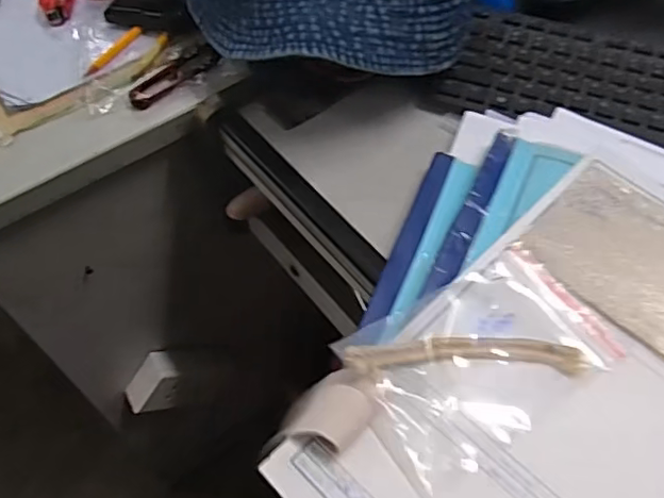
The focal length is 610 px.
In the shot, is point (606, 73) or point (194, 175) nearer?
point (606, 73)

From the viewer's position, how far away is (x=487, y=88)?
0.479 metres

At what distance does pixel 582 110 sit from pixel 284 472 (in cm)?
35.5

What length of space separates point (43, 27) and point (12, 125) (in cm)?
12.7

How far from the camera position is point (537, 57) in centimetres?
50.1

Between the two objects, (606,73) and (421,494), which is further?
(606,73)

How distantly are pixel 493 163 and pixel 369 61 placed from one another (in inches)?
4.29

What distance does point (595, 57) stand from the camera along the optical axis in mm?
495

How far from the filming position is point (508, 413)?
0.297m

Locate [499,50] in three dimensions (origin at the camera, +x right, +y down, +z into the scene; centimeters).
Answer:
(13.9, -16.6, 50.4)

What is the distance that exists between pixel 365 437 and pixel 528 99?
312 mm

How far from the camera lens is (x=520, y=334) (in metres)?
0.320

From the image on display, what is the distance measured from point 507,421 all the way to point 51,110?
433mm

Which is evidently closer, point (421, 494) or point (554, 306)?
point (421, 494)

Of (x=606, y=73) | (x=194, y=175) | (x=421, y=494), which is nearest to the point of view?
(x=421, y=494)

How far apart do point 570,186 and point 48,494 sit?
3.252 ft

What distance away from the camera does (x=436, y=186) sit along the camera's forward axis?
42.4 cm

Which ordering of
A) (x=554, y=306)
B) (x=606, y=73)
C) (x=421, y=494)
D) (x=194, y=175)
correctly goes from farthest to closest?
(x=194, y=175), (x=606, y=73), (x=554, y=306), (x=421, y=494)

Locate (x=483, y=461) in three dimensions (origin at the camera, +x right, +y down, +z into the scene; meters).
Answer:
(0.068, 0.094, 0.280)

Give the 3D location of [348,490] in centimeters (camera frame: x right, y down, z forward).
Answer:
(0.7, 10.2, 26.7)

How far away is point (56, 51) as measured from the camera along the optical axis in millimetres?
544

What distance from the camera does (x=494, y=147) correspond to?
0.425 m

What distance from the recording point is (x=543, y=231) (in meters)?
0.366
